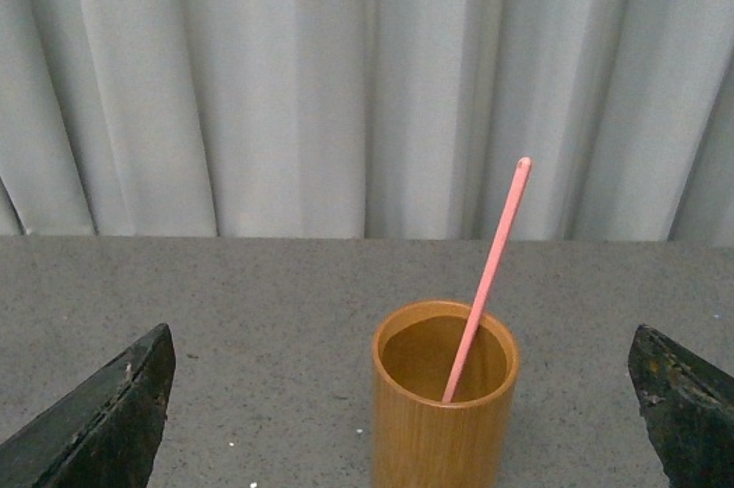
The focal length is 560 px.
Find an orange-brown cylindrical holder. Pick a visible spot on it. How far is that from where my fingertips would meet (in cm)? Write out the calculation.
Where the fingertips would meet: pixel (388, 339), depth: about 10.0 cm
Orange-brown cylindrical holder: pixel (436, 451), depth: about 29.2 cm
Ahead = object depth - fingertip depth = 29.2 - 10.0 = 19.2 cm
Right of the fingertips: about 4.0 cm
Down from the fingertips: about 10.3 cm
Straight-line distance = sqrt(ahead^2 + right^2 + down^2) = sqrt(19.2^2 + 4.0^2 + 10.3^2) = 22.2 cm
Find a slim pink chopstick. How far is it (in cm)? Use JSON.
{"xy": [519, 180], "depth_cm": 27.6}
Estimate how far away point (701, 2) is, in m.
0.510
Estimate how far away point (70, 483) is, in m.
0.069
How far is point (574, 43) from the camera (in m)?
0.529
